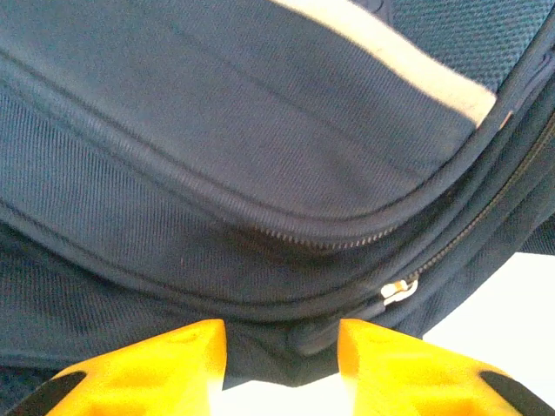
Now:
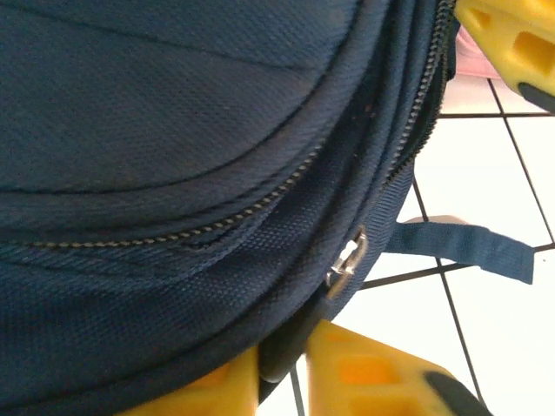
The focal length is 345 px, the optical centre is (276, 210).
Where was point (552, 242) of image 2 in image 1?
out of view
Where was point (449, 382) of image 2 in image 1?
on the gripper
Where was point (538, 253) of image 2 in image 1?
out of view
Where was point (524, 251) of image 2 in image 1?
out of view
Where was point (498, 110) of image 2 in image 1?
out of view
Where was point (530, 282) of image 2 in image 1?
out of view
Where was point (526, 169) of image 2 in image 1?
out of view
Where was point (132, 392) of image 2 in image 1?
on the gripper
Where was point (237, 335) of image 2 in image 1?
on the gripper
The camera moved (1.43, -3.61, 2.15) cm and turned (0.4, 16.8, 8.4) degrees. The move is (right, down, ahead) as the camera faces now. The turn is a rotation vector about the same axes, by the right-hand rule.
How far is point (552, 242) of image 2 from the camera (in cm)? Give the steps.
In image 1: out of view, so can't triangulate
Estimated depth ≈ 23.2 cm
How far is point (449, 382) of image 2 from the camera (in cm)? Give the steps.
In image 1: it moves with the camera, so can't triangulate
Estimated depth ≈ 6.1 cm
